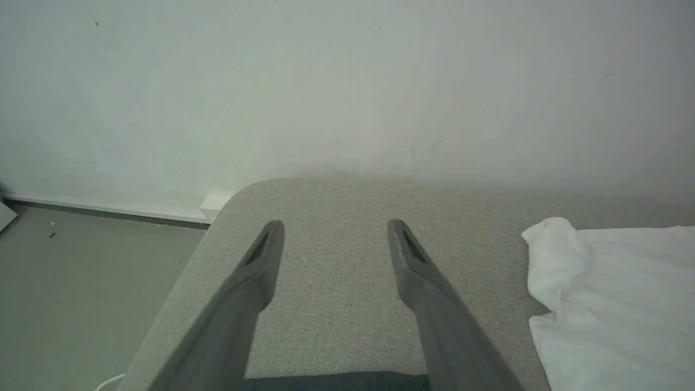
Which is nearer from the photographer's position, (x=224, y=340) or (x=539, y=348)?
(x=224, y=340)

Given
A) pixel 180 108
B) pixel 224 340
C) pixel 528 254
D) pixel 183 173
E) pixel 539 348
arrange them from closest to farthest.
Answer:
pixel 224 340 → pixel 539 348 → pixel 528 254 → pixel 180 108 → pixel 183 173

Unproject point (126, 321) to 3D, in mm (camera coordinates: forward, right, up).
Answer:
(637, -543, -324)

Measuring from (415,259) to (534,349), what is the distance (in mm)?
247

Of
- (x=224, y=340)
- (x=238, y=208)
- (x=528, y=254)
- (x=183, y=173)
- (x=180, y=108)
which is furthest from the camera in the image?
(x=183, y=173)

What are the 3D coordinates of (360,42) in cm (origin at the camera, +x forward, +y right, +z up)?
(37.5, 2.1, 21.1)

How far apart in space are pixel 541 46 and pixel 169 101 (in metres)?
0.65

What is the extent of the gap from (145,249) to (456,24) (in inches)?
38.45

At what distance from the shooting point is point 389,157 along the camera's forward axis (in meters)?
0.52

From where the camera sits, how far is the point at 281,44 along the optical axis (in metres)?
0.40

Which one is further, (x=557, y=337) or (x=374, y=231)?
(x=374, y=231)

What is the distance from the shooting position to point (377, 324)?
0.27m

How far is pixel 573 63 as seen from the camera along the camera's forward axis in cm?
33.1

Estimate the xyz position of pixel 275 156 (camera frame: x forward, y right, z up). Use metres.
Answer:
(0.586, -0.156, 0.076)

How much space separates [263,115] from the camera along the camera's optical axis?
1.676ft

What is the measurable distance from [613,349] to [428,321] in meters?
0.29

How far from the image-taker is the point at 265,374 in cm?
24.6

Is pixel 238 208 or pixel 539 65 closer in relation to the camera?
pixel 539 65

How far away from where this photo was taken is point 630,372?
212mm

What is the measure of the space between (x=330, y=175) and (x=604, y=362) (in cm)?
48.8

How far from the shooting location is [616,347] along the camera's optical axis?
22.7 centimetres

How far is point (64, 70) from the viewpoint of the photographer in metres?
0.53

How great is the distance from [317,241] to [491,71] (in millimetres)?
335
